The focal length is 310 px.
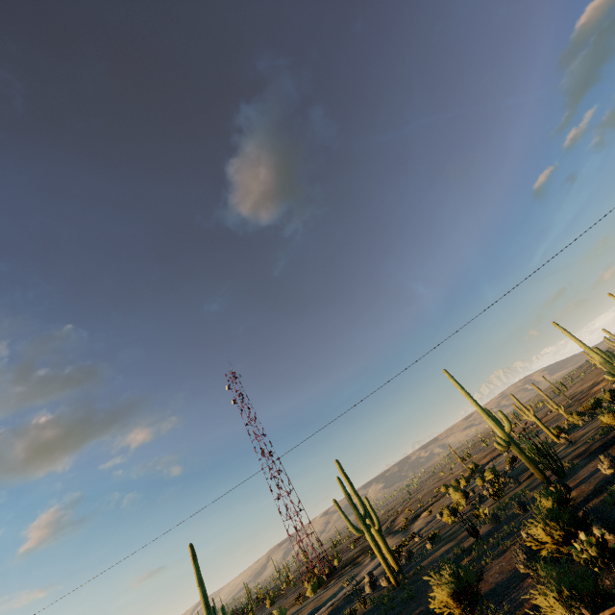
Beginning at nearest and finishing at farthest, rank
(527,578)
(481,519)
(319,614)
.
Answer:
(527,578) < (481,519) < (319,614)

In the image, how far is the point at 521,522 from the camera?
19328mm

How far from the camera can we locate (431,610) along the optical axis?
15.4m

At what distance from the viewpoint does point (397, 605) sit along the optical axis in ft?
63.3

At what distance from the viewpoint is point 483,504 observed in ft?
106

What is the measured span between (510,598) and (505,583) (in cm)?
169

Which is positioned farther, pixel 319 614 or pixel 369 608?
pixel 319 614

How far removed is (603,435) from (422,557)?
19.0m

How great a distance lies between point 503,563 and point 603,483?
710 centimetres

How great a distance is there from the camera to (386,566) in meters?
23.0

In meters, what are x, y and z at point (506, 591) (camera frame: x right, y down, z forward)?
(8.11, 11.55, 12.51)

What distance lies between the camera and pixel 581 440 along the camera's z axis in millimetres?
31781

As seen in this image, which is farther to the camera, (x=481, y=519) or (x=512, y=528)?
(x=481, y=519)

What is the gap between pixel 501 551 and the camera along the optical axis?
1692 cm

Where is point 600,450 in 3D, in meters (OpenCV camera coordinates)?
(22.18, 10.82, 23.31)

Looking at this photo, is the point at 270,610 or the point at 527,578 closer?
the point at 527,578

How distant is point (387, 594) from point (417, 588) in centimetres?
335

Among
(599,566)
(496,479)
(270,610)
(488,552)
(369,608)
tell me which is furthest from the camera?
(270,610)

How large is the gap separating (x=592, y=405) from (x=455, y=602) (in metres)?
48.4

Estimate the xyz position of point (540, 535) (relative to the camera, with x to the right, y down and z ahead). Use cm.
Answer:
(914, 895, 1206)

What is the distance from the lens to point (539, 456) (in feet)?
76.4

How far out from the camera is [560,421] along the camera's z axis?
209 ft

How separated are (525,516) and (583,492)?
4322 mm
